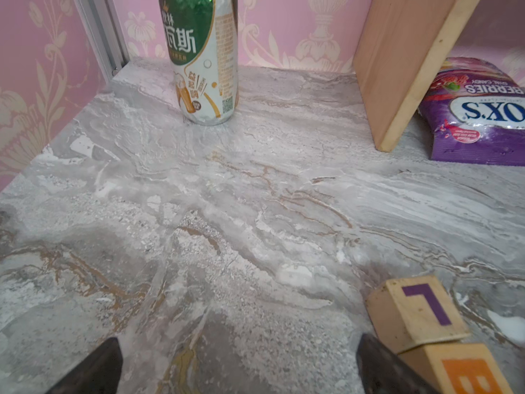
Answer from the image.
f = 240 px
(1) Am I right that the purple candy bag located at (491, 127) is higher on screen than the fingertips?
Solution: Yes.
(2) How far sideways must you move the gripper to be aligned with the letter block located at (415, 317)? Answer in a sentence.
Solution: The TCP must translate sideways to align with the letter block located at (415, 317), by 8.6 centimetres to the right.
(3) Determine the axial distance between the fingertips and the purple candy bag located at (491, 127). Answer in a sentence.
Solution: The remaining forward travel before the fingers are even with the purple candy bag located at (491, 127) is 17.0 centimetres.
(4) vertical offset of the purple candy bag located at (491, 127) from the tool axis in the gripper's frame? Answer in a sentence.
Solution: The up/down move of the end effector in its own frame that lines it up with the purple candy bag located at (491, 127) is 5.2 centimetres up.
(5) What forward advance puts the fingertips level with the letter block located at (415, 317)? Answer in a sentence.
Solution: The gripper's remaining advance to be level with the letter block located at (415, 317) is 2.0 centimetres.
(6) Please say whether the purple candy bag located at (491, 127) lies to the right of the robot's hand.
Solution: yes
